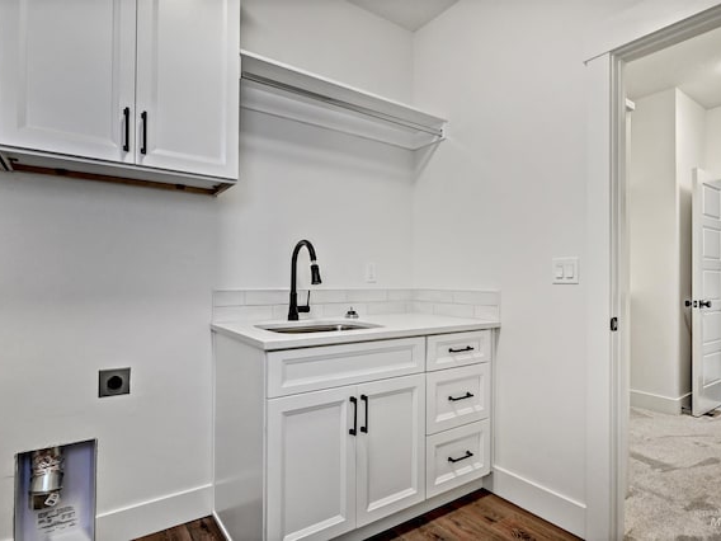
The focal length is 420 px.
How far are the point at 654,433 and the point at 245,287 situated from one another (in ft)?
9.91

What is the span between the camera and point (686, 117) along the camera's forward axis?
143 inches

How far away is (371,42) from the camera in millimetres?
2558

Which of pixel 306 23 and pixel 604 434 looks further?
pixel 306 23

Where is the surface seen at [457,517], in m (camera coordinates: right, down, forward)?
(0.44, 1.13, 1.93)

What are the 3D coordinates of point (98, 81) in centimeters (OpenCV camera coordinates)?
(-89, -64, 139)

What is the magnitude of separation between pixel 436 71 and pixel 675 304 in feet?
8.97

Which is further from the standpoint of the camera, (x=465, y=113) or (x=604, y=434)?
(x=465, y=113)

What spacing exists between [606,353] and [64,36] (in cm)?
230

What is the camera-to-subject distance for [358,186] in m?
2.48

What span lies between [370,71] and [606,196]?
153 cm

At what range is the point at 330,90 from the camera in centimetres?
207

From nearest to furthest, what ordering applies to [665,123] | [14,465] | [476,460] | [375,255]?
1. [14,465]
2. [476,460]
3. [375,255]
4. [665,123]

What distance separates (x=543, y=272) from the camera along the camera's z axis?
2006mm

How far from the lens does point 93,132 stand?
1.38 m

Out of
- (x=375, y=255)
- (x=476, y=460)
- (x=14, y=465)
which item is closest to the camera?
(x=14, y=465)

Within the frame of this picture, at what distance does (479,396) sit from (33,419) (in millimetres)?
1913

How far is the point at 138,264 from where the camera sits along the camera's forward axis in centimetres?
177

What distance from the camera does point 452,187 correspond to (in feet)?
8.06

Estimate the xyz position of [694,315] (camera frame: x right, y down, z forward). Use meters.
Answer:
(2.71, 0.37, 3.47)

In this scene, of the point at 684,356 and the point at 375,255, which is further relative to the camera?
the point at 684,356

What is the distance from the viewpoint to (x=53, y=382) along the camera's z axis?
1.59 metres

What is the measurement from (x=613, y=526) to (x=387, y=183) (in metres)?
2.00
